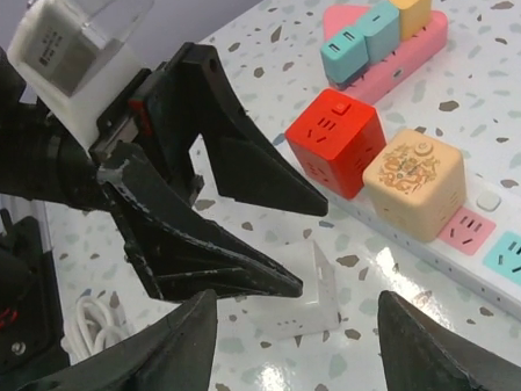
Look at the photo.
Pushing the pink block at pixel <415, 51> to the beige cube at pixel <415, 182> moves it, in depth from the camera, closer
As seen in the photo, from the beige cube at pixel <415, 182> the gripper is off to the left.
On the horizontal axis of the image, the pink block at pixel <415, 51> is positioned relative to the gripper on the right.
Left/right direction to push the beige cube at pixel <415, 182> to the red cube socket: left.
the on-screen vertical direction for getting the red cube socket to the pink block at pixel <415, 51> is up
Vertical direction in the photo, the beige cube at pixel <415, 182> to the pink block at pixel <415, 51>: up.
